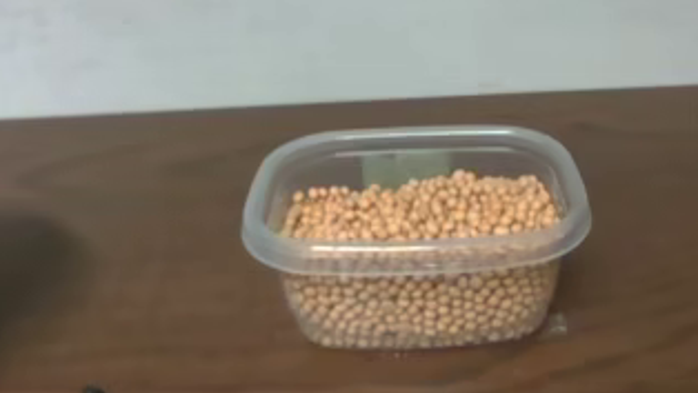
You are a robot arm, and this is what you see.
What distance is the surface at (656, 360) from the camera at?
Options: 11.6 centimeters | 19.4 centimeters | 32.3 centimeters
32.3 centimeters
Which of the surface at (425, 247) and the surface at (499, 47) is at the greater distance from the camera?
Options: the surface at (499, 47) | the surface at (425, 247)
the surface at (499, 47)
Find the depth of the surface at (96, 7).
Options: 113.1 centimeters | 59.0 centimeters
59.0 centimeters
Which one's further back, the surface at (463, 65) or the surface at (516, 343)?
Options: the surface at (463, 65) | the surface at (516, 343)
the surface at (463, 65)
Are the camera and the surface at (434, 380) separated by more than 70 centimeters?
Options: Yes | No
No
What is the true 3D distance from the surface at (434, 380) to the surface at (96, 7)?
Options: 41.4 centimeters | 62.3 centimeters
41.4 centimeters
